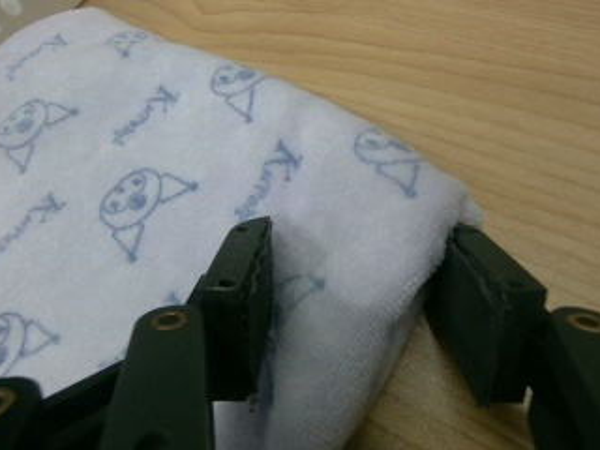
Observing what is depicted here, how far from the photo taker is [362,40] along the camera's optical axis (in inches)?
6.19

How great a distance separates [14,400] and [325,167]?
0.243ft

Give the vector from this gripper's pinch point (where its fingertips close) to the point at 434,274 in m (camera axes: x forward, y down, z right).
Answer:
(-0.024, 0.004, 0.016)

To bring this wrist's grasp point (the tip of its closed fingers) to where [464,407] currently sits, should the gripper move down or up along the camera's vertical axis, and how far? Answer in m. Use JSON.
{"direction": "down", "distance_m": 0.037}

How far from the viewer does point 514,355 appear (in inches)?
2.66

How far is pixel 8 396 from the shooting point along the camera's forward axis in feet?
0.186

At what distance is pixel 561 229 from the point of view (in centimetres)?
10.5

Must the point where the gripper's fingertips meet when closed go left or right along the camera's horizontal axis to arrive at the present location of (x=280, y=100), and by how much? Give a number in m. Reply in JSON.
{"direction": "left", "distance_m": 0.019}

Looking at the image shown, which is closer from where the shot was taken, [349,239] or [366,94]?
[349,239]

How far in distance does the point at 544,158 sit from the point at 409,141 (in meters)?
0.040

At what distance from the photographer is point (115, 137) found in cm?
13.3

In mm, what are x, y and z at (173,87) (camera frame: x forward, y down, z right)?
(137, -46, -42)

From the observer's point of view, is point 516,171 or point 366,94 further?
point 366,94

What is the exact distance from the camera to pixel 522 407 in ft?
0.297

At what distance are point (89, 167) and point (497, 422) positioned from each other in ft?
0.437

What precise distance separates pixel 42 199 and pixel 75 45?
0.067m

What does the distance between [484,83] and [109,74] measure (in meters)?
0.128

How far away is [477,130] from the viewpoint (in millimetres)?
126

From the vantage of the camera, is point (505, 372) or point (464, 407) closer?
point (505, 372)

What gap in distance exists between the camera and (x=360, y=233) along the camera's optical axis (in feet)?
0.267

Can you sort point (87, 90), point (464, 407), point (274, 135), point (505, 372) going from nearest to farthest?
1. point (505, 372)
2. point (464, 407)
3. point (274, 135)
4. point (87, 90)

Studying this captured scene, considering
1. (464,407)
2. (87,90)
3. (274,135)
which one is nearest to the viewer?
(464,407)

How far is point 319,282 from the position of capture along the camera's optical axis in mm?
80

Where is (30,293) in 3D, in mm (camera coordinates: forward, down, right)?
(112, 19, -72)

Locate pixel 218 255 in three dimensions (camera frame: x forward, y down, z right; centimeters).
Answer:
(7.6, 0.6, -1.5)

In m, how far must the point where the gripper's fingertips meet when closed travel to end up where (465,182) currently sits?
0.041
